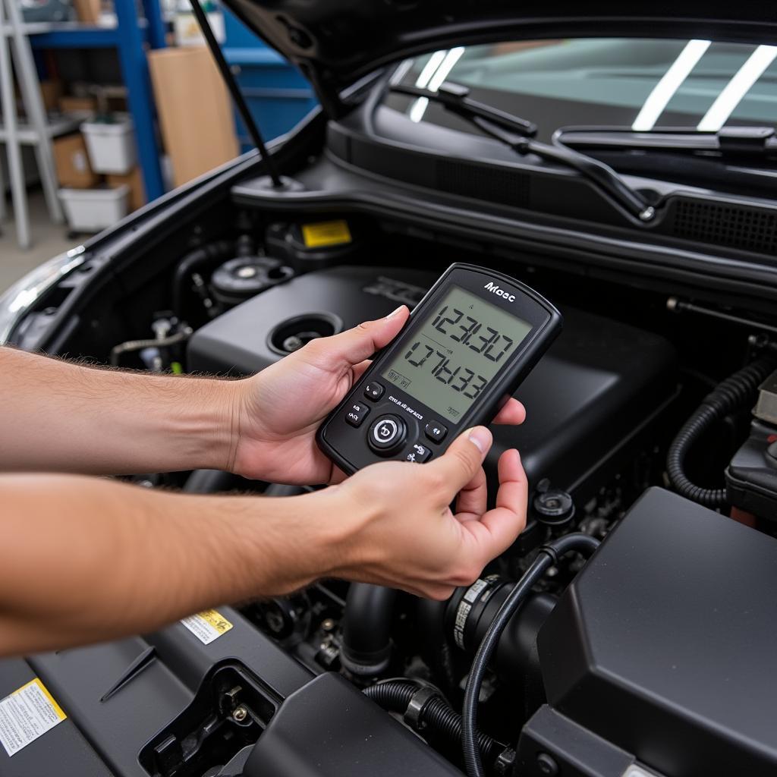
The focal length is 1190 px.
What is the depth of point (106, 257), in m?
1.91
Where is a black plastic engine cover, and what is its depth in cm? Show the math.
Location: (553, 394)
Edge pixels: (212, 321), (658, 410)
Size in pixels = √((658 − 212)² + (410 − 321)²) = 455 px
Physical size ≈ 58.0 cm
Distance from the camera = focal length × physical size ÷ size in pixels = 1190 × 58.0 ÷ 455 = 151.7 cm
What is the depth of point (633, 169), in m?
1.60
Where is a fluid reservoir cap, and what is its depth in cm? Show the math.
Location: (552, 505)
Edge pixels: (537, 486), (567, 520)
Size in pixels = √((567 − 537)² + (520 − 486)²) = 45 px
Physical size ≈ 5.1 cm
Distance from the camera = focal length × physical size ÷ size in pixels = 1190 × 5.1 ÷ 45 = 134.9 cm
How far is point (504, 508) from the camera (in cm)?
126.6
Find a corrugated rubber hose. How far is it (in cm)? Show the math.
Location: (429, 712)
Edge pixels: (369, 686), (502, 751)
Size in pixels = √((502 − 369)² + (751 − 686)²) = 148 px
Physical size ≈ 15.8 cm
Distance from the camera = focal length × physical size ÷ size in pixels = 1190 × 15.8 ÷ 148 = 127.0 cm
